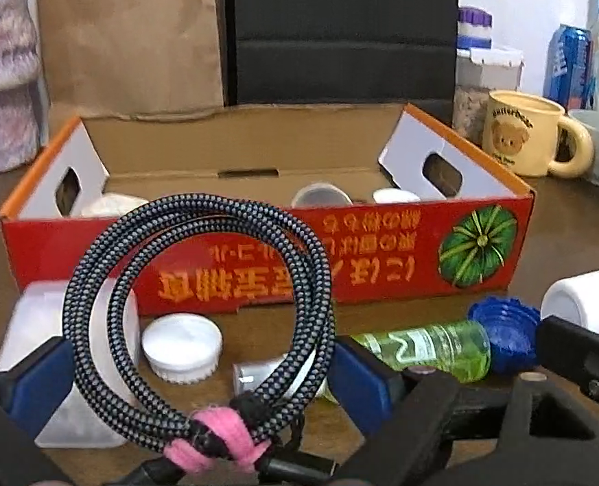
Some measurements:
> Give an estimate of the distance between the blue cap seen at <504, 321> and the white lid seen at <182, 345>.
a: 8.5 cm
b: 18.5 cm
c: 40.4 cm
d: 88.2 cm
b: 18.5 cm
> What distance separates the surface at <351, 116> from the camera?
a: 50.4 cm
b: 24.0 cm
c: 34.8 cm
a: 50.4 cm
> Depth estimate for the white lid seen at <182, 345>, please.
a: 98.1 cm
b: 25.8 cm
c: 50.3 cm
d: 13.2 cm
b: 25.8 cm
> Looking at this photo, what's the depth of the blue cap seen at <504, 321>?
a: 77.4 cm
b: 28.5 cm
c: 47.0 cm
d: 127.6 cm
b: 28.5 cm
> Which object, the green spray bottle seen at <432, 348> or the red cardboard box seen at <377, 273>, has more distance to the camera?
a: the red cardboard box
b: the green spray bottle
a: the red cardboard box
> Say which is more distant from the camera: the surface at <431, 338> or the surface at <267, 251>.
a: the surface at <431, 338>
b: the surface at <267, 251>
b: the surface at <267, 251>
